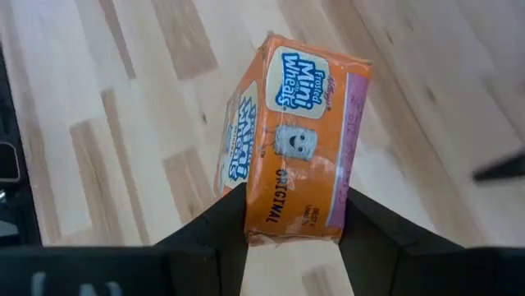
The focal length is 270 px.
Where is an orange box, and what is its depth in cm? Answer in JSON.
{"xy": [296, 104], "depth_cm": 8.6}
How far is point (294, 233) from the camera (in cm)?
8.9
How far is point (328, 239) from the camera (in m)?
0.09
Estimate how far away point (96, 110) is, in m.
0.29
